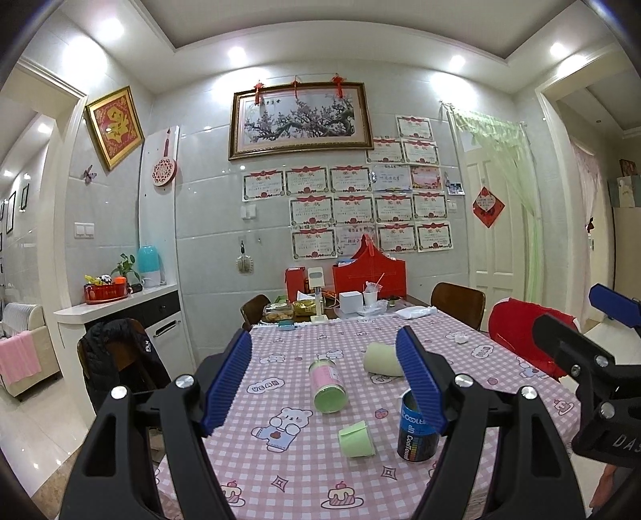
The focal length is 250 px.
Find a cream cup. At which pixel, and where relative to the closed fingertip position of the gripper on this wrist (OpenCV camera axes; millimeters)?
(383, 358), offset (144, 181, 417)

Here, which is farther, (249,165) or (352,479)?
(249,165)

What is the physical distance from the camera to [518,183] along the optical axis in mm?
1556

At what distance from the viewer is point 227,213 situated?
60.33 inches

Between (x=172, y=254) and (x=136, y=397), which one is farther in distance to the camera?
(x=172, y=254)

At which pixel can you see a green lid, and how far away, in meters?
(330, 401), 0.431 meters

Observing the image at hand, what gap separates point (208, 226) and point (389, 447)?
1604 millimetres

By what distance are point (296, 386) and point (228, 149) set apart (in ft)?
5.17

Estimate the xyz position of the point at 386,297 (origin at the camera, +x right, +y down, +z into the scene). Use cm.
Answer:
(36.8, 16.7, 137.6)

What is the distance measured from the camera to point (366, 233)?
1570 mm

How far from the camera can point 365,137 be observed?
1.51m

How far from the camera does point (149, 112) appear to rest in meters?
1.43

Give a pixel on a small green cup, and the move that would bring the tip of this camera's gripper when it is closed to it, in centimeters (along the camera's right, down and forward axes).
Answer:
(357, 438), offset (5.2, 21.7, 16.9)

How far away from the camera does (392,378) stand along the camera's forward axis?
54.8 centimetres

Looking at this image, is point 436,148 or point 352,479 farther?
point 436,148

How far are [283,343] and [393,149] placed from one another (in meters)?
1.44

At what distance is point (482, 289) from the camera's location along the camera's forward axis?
2.28 metres

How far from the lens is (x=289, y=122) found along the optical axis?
58.57 inches

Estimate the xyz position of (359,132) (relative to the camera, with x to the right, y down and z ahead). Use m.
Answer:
(0.258, -0.930, 1.503)
